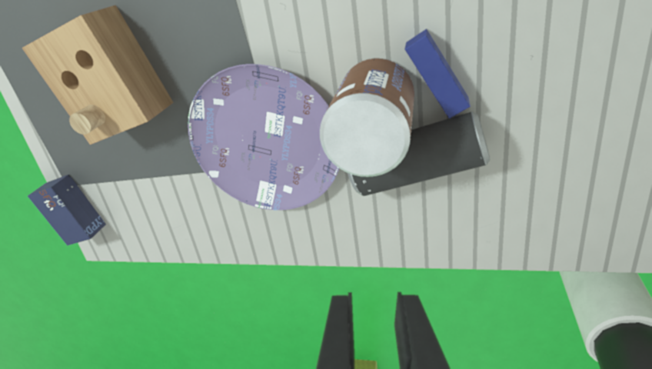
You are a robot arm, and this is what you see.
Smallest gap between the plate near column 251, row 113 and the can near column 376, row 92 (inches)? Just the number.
0.4

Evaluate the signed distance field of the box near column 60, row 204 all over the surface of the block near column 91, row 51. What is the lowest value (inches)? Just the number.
4.7

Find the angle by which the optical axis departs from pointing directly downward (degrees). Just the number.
33

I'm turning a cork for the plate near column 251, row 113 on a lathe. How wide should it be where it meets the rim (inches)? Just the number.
6.8

